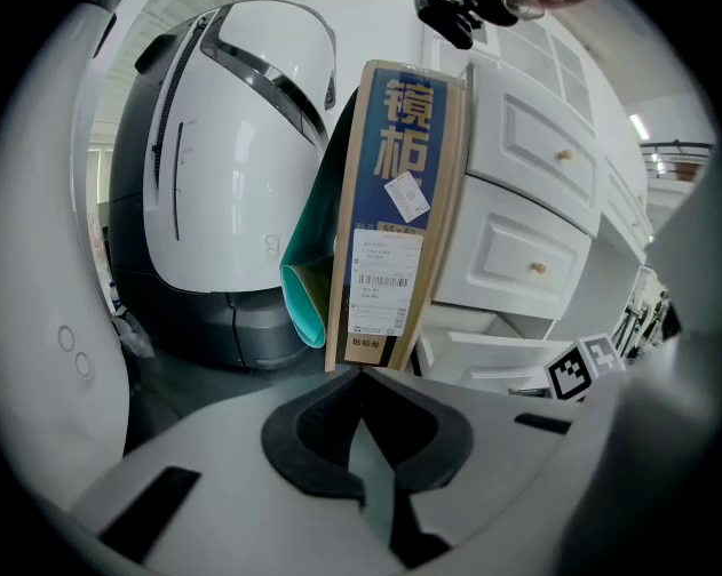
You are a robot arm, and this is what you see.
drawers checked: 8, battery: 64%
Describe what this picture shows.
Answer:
A fisheye view of a room shows a tall cardboard box with a blue printed face standing between rounded white machines and white cabinets with drawers.
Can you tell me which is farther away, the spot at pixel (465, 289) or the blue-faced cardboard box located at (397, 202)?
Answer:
The spot at pixel (465, 289)
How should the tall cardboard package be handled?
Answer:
Support it with a steady grip on both sides and keep it from tipping over.
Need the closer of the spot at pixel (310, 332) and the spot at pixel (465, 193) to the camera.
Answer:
The spot at pixel (465, 193)
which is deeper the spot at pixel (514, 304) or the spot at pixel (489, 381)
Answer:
The spot at pixel (514, 304)
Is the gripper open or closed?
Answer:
It's hard to tell.
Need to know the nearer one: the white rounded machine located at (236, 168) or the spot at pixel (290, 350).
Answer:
The white rounded machine located at (236, 168)
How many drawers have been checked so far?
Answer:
8 drawers have been checked.
